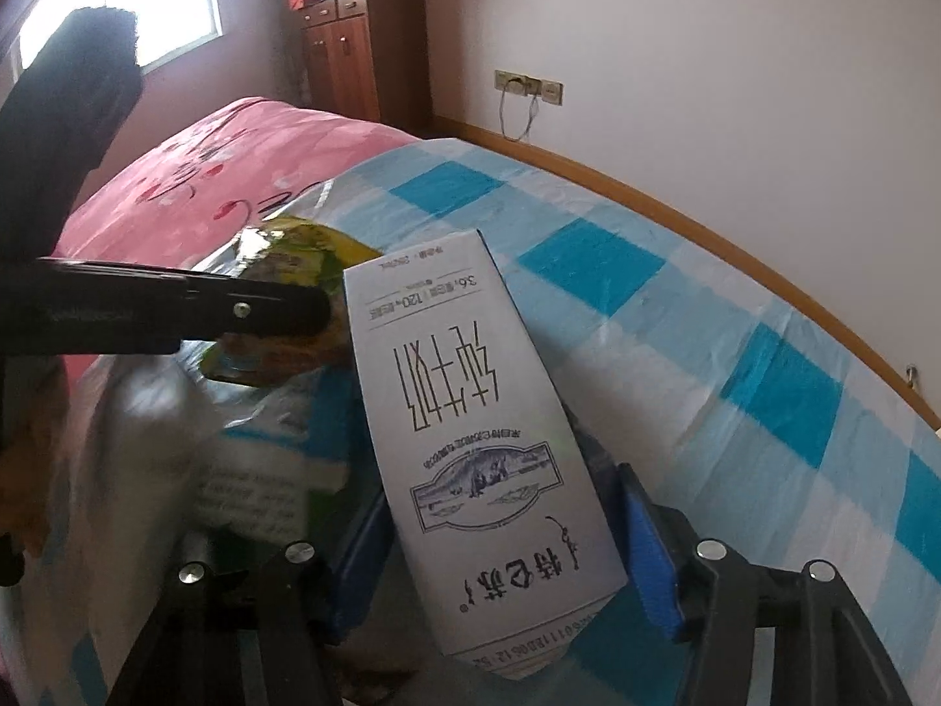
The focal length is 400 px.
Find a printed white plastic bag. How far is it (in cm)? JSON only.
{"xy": [262, 481], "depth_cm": 9.7}
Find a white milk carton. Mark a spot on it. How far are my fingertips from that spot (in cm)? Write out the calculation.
Where the fingertips would meet: pixel (515, 482), depth ≈ 12.9 cm
White milk carton: pixel (470, 436), depth ≈ 10.4 cm
Ahead = object depth − fingertip depth = 10.4 − 12.9 = -2.5 cm
Right of the fingertips ≈ -1.2 cm
Down from the fingertips ≈ -2.0 cm
Straight-line distance = √(ahead² + right² + down²) = √((-2.5)² + (-1.2)² + (-2.0)²) = 3.4 cm
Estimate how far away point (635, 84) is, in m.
0.966
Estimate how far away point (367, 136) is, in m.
0.539
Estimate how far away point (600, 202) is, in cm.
22.2
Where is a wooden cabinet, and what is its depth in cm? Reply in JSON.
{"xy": [353, 52], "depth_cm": 133.1}
